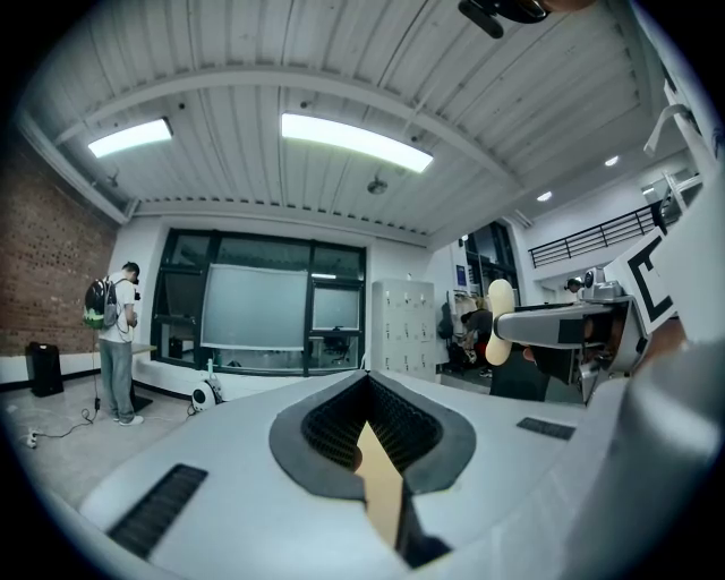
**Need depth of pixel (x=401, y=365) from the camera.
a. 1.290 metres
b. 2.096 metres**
b. 2.096 metres

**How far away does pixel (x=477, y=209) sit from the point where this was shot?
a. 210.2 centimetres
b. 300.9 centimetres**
a. 210.2 centimetres

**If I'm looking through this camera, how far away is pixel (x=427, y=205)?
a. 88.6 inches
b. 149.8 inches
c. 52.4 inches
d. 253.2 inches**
a. 88.6 inches

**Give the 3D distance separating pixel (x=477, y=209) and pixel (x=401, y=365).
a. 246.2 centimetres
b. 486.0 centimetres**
a. 246.2 centimetres

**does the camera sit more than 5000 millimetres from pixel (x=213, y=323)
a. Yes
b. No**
b. No

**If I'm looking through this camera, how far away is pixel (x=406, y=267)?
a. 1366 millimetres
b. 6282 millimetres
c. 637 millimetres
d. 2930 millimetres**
d. 2930 millimetres

